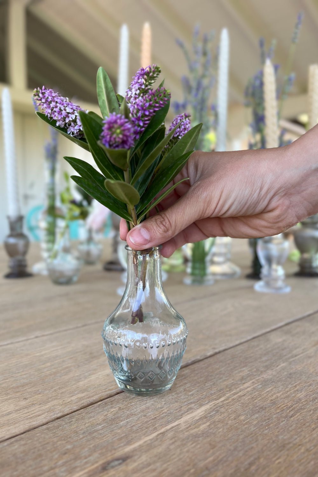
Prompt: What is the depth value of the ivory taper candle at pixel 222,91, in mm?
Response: 985 millimetres

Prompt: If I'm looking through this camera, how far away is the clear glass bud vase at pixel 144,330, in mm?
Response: 481 millimetres

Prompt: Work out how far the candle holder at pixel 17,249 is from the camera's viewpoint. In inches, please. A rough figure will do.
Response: 40 inches

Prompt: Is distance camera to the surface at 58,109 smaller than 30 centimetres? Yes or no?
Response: no

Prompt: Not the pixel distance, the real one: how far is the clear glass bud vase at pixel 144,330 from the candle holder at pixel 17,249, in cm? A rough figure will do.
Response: 57 centimetres

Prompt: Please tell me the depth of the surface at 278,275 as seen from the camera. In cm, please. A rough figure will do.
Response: 89 centimetres

